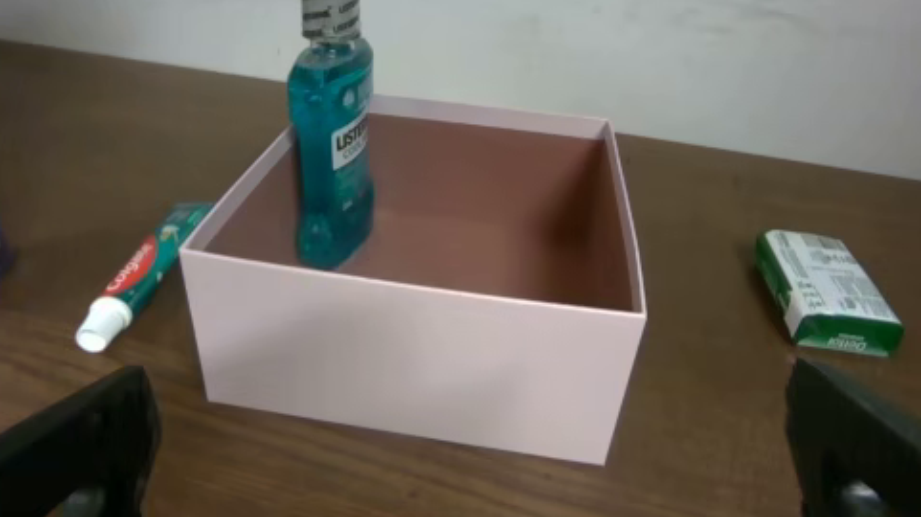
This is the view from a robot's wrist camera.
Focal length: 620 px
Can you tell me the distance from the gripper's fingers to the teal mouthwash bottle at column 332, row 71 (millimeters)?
about 262 millimeters

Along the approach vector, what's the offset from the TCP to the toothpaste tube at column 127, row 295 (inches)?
about 8.1 inches

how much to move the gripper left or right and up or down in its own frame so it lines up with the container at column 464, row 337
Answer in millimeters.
right: 3 millimeters / down: 95 millimeters

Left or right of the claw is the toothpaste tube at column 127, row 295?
left

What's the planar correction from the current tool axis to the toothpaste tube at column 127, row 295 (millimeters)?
left: 181 millimeters / down: 131 millimeters

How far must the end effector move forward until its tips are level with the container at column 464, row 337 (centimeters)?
about 13.0 centimeters

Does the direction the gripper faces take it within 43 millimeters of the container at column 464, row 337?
no

